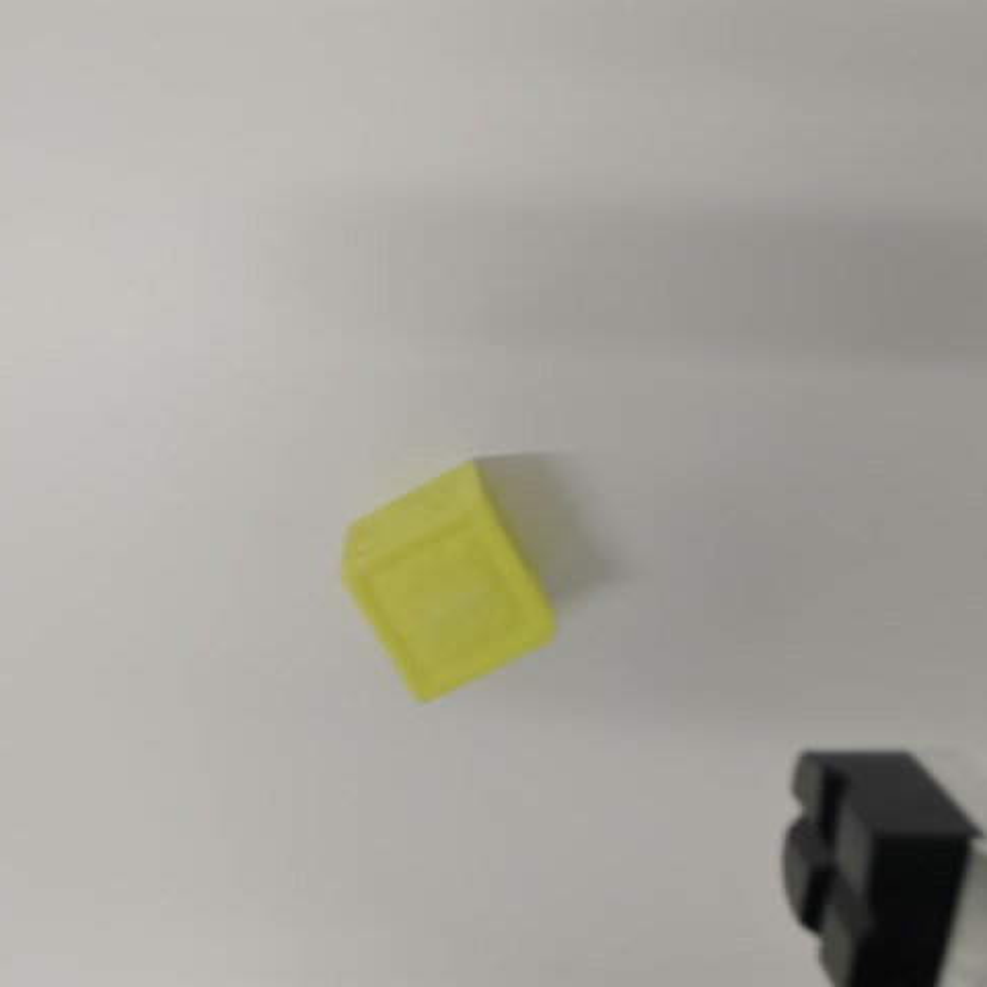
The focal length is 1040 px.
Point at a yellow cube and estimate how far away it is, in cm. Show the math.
Position in the image: (436, 574)
Edges: (399, 500), (488, 671)
Apparent size = √((488 - 399)² + (671 - 500)²) = 193 px
Real size ≈ 6.8 cm
Distance from the camera = focal length × real size / apparent size = 1040 × 6.8 / 193 = 36.6 cm
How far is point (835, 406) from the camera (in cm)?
36.9
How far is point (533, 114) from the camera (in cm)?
34.7
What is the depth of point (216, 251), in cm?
36.0
